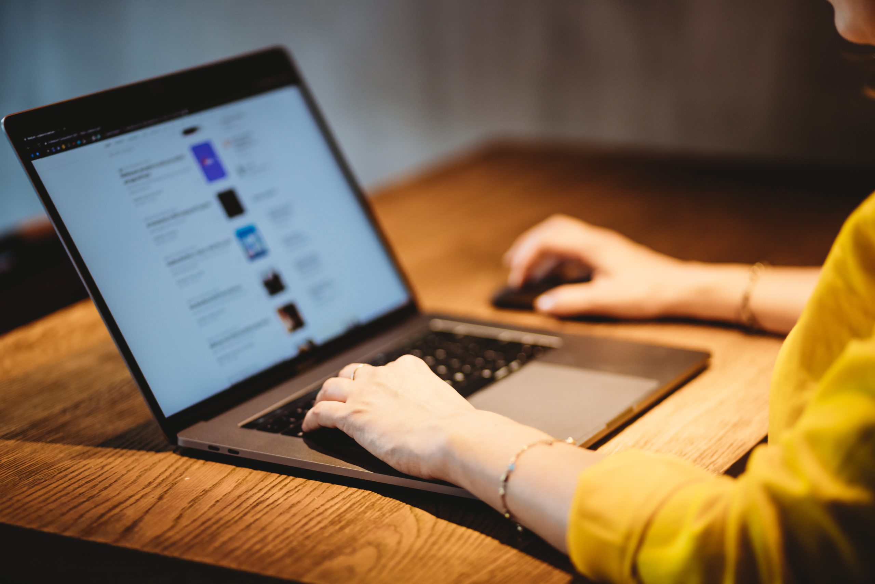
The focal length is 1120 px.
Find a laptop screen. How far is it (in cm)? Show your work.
Location: (220, 240)
Edges: (34, 166), (404, 303)
Size in pixels = √((404 - 34)² + (303 - 166)²) = 395 px
Physical size ≈ 29.6 cm
Distance = focal length · physical size / size in pixels = 1120 · 29.6 / 395 = 83.9 cm
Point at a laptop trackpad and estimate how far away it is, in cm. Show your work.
Location: (563, 398)
Edges: (468, 399), (657, 385)
Size in pixels = √((657 - 468)² + (399 - 385)²) = 190 px
Physical size ≈ 13.5 cm
Distance = focal length · physical size / size in pixels = 1120 · 13.5 / 190 = 79.6 cm
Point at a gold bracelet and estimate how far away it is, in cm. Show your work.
Location: (514, 467)
Edges: (501, 514), (545, 438)
Size in pixels = √((545 - 501)² + (514 - 438)²) = 88 px
Physical size ≈ 5.3 cm
Distance = focal length · physical size / size in pixels = 1120 · 5.3 / 88 = 67.5 cm
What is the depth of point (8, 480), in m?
0.76
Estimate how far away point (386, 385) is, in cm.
75.3
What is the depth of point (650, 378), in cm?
82.1
